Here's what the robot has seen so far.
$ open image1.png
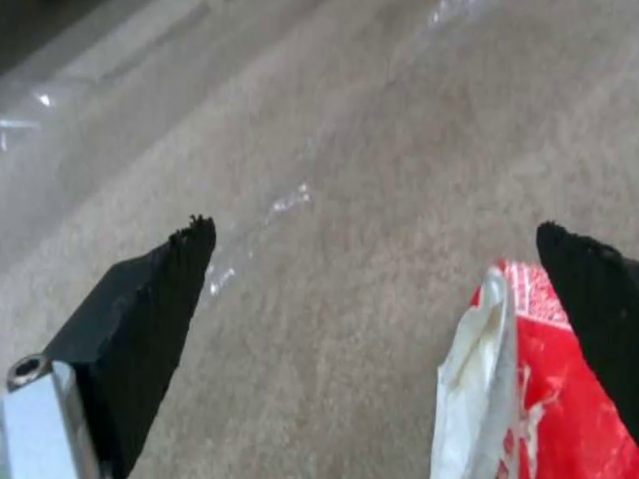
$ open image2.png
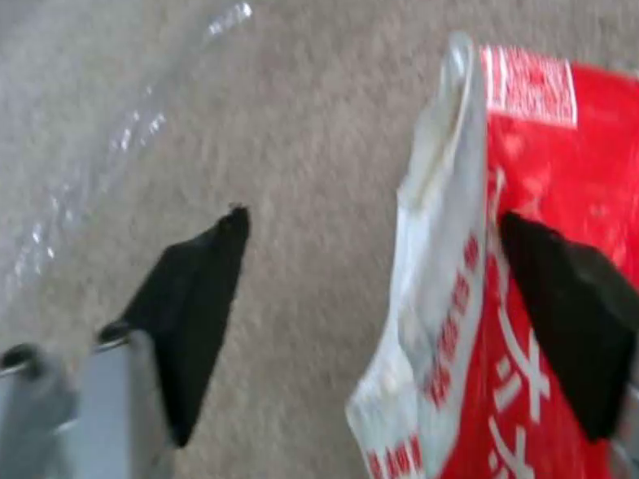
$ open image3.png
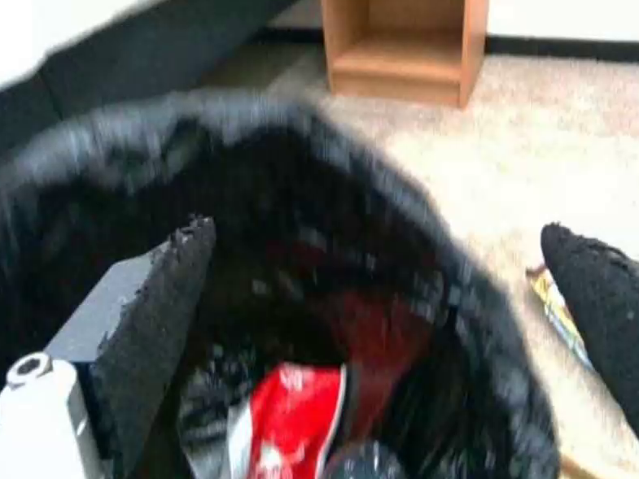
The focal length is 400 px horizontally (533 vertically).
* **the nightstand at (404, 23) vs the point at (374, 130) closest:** The point at (374, 130).
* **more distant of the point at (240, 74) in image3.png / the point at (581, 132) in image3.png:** The point at (240, 74) in image3.png.
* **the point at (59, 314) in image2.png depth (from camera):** 237 millimeters.
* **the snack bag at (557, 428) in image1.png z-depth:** 171 millimeters.
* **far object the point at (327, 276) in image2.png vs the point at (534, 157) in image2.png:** The point at (327, 276) in image2.png.
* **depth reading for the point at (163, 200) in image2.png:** 237 millimeters.
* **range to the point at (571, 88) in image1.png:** 281 millimeters.
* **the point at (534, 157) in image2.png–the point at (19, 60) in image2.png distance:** 398 millimeters.
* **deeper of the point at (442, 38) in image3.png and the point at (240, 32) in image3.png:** The point at (442, 38) in image3.png.
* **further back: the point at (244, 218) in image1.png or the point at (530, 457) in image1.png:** The point at (244, 218) in image1.png.
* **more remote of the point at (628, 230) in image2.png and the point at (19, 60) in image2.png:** The point at (19, 60) in image2.png.
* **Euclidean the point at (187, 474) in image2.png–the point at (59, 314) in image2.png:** 117 millimeters.
